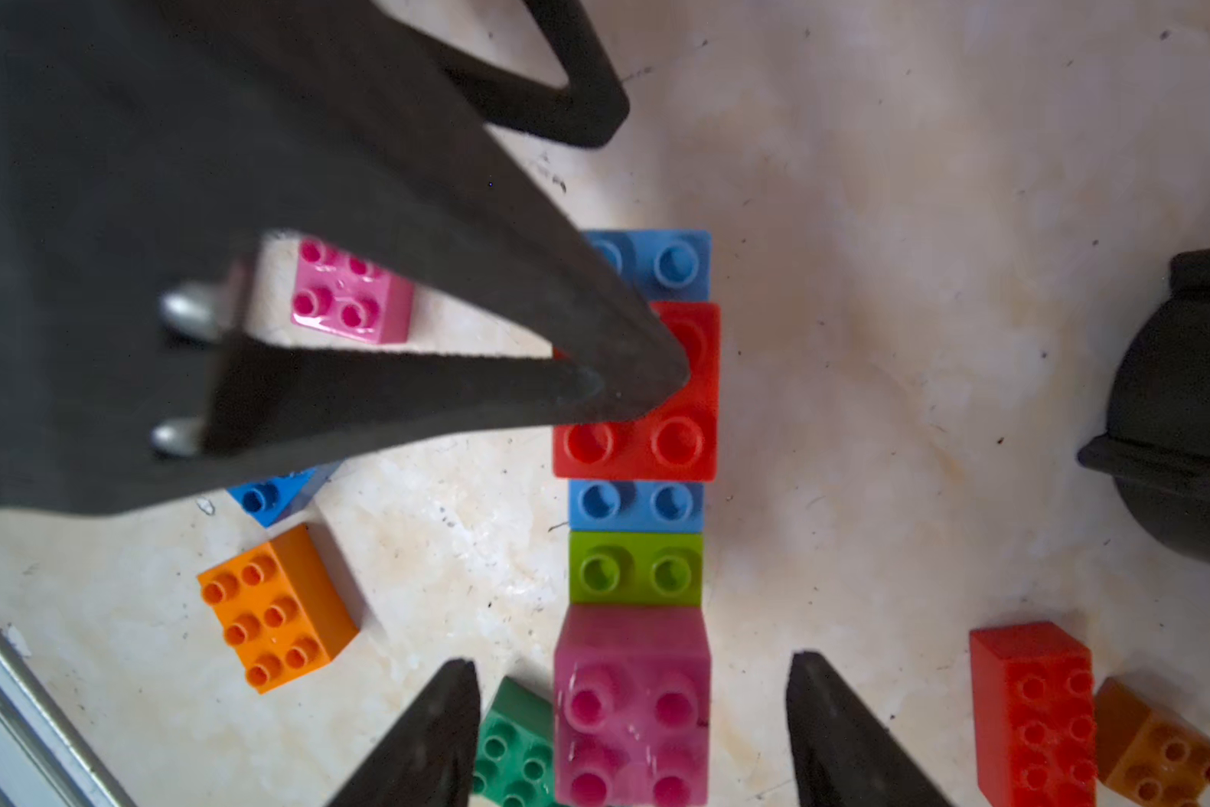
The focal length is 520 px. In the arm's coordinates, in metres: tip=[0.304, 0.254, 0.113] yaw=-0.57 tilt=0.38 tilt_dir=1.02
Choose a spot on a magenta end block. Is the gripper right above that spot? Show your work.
Magenta end block: at (634, 714)
Where the gripper would land: (626, 694)
Offset right in the picture ≈ 0.000 m
Offset up in the picture ≈ -0.004 m
Picture right, in the arm's axes = (cos(yaw), sin(yaw)) = (cos(-0.57), sin(-0.57)) = (0.842, -0.540)
Picture up, in the arm's axes = (-sin(yaw), cos(yaw)) = (0.540, 0.842)
Move = offset right × picture right + offset up × picture up = 0.000 × (0.842, -0.540) + (-0.004) × (0.540, 0.842) = (-0.002, -0.003) m
Target = tip + move = (0.304, 0.254) + (-0.002, -0.003) = (0.302, 0.251) m
Length of the move = √((-0.002)² + (-0.003)²) = 0.004 m
Lined up (within 0.02 m)? 0.004 < 0.02, so yes
